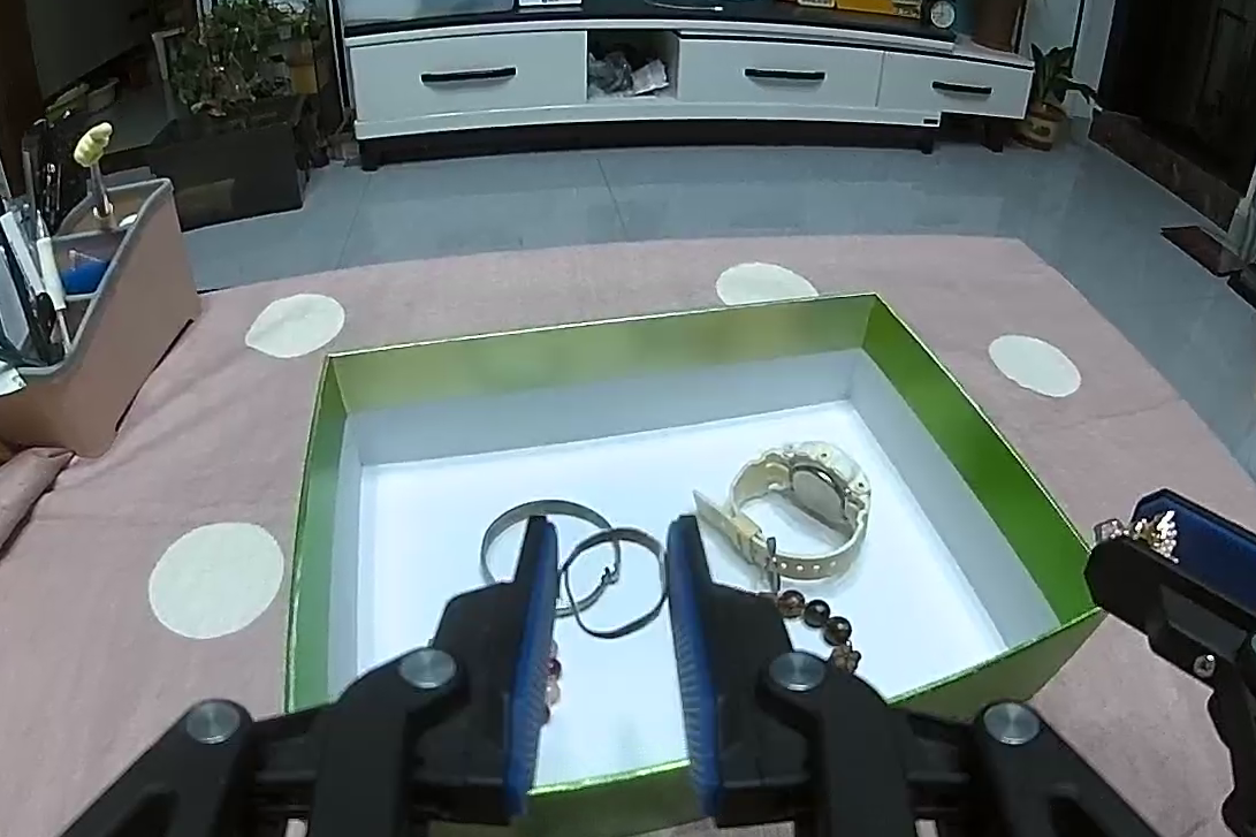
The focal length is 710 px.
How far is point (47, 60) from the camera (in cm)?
204.2
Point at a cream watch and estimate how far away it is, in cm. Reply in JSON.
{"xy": [815, 476], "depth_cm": 30.2}
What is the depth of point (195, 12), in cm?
163.8
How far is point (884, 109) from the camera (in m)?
1.869
